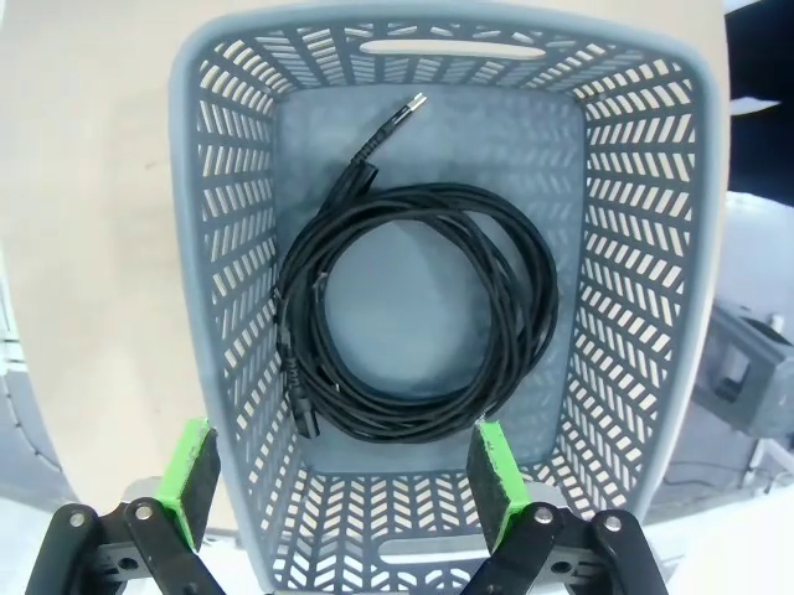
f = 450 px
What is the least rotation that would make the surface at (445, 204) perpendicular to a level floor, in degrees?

58°.

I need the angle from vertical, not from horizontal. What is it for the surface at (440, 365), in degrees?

89°.

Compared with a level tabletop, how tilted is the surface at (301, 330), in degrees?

58°.

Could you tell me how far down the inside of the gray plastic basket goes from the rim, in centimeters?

12.3cm.

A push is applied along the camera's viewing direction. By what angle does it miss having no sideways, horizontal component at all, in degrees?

17°.

